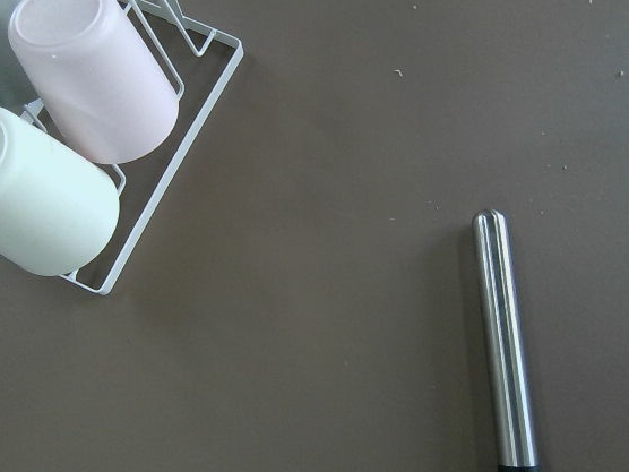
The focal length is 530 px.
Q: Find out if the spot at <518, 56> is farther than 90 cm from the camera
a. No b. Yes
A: a. No
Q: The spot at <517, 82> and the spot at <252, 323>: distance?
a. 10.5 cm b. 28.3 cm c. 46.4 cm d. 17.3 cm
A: b. 28.3 cm
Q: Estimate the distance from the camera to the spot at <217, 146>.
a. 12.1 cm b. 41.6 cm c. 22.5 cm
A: b. 41.6 cm
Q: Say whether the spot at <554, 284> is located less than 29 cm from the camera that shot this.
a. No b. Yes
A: a. No
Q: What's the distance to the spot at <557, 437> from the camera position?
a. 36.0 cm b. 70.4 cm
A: a. 36.0 cm
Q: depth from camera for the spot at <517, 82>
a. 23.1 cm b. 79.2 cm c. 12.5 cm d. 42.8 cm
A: d. 42.8 cm
